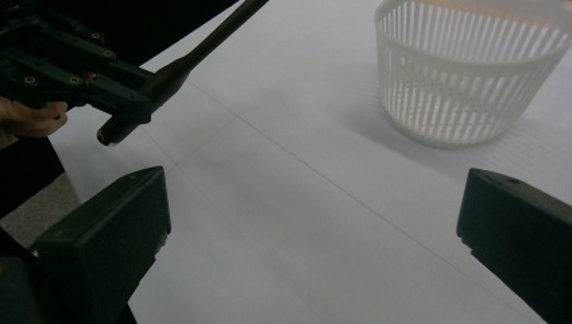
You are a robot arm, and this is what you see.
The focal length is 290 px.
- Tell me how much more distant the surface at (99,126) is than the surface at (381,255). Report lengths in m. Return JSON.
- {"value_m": 0.186}
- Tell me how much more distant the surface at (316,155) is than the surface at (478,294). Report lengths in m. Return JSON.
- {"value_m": 0.101}
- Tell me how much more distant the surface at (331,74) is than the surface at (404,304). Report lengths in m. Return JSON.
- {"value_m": 0.162}
